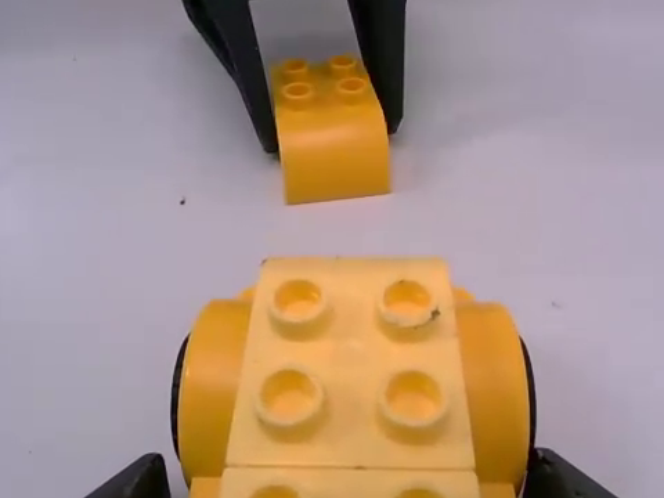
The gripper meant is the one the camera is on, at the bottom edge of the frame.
<question>Would the hand remain short of the yellow block at pixel column 329, row 111 following a 6 inches forward move along its axis?
(A) Yes
(B) No</question>
<answer>(B) No</answer>
<question>Is it an upward or downward move in the gripper's image to point at the yellow block at pixel column 329, row 111?
(A) down
(B) up</question>
<answer>(B) up</answer>
